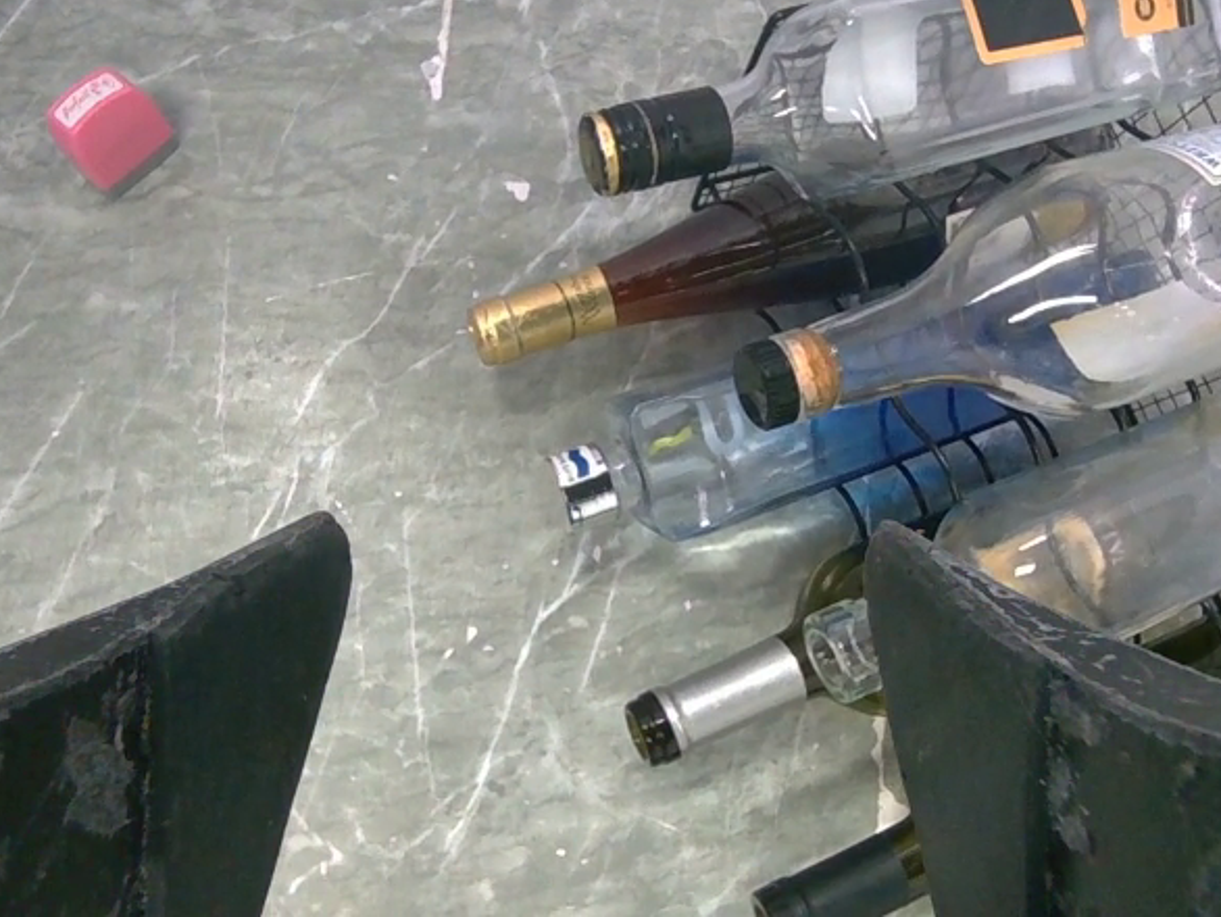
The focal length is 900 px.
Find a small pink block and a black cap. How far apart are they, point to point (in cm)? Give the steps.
Small pink block: pixel (113, 134), depth ≈ 39.7 cm
Black cap: pixel (763, 374), depth ≈ 28.0 cm
Gap across the image ≈ 29.5 cm
Depth gap = 39.7 - 28.0 = 11.7 cm
Straight-line distance = √(gap across the image² + depth gap²) = √(29.5² + 11.7²) = 31.7 cm
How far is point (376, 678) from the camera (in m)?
0.393
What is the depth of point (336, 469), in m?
0.412
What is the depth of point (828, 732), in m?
0.421
